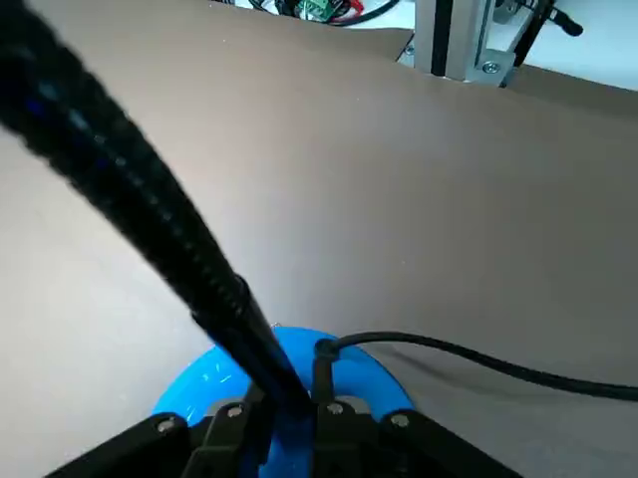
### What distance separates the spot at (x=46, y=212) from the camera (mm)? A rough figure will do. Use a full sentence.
The distance from the camera to the spot at (x=46, y=212) is 285mm.

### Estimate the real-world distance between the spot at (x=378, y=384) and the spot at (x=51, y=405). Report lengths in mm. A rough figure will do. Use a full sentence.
A straight line from the spot at (x=378, y=384) to the spot at (x=51, y=405) would be 181mm long.

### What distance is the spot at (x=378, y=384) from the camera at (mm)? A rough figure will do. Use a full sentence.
From the viewpoint of this photo, the spot at (x=378, y=384) is 168mm away.

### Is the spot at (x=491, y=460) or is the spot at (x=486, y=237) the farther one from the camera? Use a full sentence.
Of the spot at (x=491, y=460) and the spot at (x=486, y=237), the one sitting further away is the spot at (x=486, y=237).

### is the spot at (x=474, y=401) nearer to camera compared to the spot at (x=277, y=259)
yep

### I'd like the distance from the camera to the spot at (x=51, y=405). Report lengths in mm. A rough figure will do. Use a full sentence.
The range from the camera to the spot at (x=51, y=405) is 211mm.

